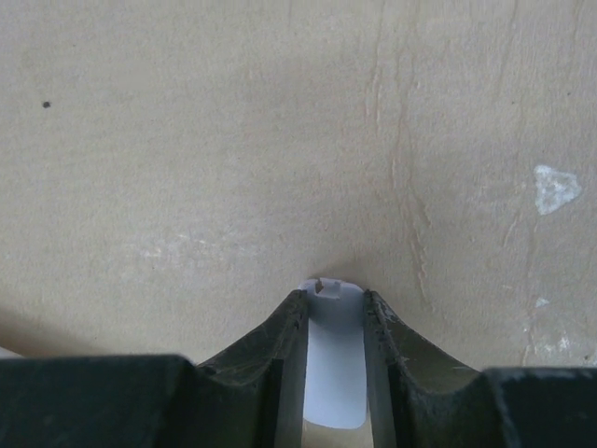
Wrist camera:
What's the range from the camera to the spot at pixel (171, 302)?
169 millimeters

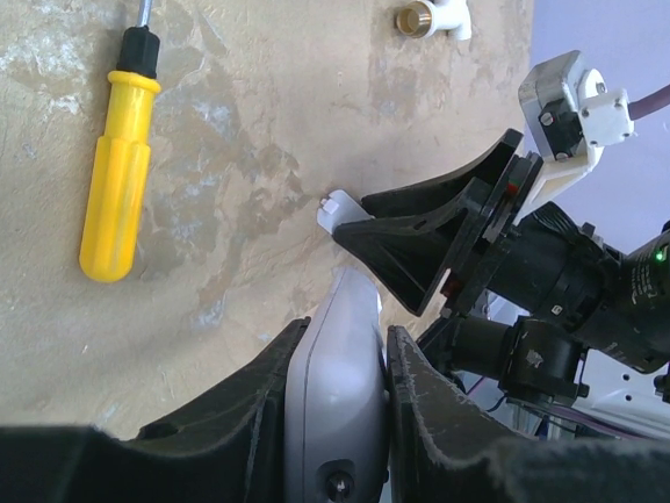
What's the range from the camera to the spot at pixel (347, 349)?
106 millimeters

